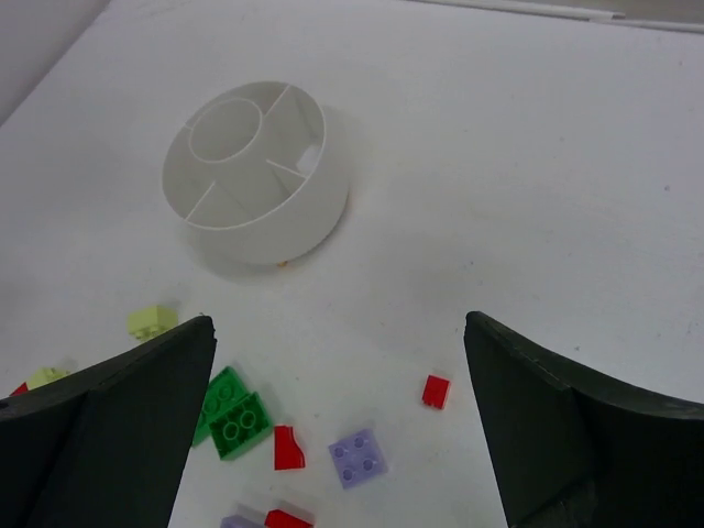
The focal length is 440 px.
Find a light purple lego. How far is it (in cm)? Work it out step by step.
Location: (358, 459)
Endpoints: (335, 468), (378, 448)
Size in pixels = √((378 − 335)² + (468 − 448)²) = 47 px
Physical size ≈ 3.6 cm
Distance from the camera = focal length × physical size / size in pixels = 440 × 3.6 / 47 = 33.7 cm
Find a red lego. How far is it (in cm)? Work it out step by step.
Location: (436, 391)
Endpoints: (432, 406), (440, 378)
Size in pixels = √((440 − 432)² + (406 − 378)²) = 29 px
Physical size ≈ 2.0 cm
Distance from the camera = focal length × physical size / size in pixels = 440 × 2.0 / 29 = 30.3 cm
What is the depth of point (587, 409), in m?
0.071
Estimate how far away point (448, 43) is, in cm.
46.8
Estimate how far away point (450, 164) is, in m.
0.406
